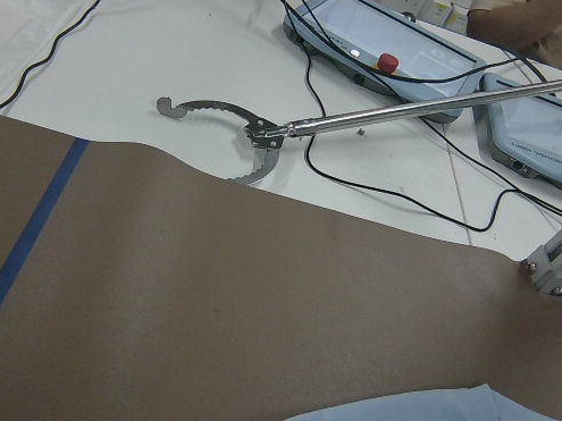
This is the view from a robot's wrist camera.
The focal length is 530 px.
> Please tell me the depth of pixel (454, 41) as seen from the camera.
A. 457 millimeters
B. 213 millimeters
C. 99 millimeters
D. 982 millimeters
D
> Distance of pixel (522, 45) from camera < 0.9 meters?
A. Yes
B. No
B
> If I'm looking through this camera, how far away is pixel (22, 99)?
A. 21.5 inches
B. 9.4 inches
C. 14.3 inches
A
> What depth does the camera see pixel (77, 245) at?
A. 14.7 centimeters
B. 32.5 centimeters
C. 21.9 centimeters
B
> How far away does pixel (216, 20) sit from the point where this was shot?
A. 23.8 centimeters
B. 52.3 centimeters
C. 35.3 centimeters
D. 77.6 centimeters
D
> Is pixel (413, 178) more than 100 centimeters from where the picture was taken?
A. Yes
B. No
B
